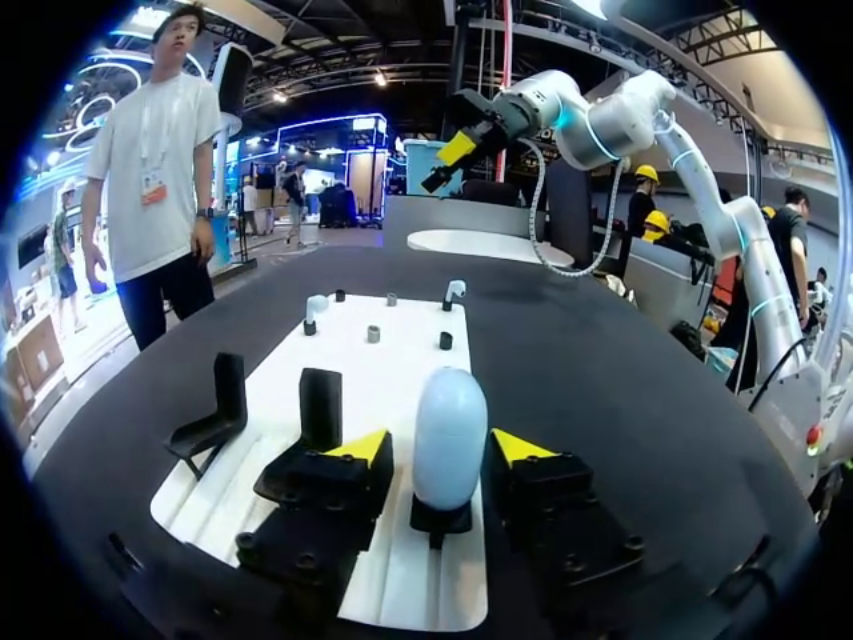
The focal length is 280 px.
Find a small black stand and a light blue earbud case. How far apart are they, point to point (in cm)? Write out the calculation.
Small black stand: at (440, 519), depth ~ 7.9 cm
Light blue earbud case: at (451, 416), depth ~ 7.9 cm
Offset across the image ~ 3.9 cm
Depth offset = 7.9 - 7.9 = 0.0 cm
Straight-line distance = sqrt(offset across the image**2 + depth offset**2) = sqrt(3.9**2 + 0.0**2) = 3.9 cm
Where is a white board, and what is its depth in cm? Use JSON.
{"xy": [385, 354], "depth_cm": 21.0}
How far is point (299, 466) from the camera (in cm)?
6.8
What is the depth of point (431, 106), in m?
4.594
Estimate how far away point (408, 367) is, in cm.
19.7
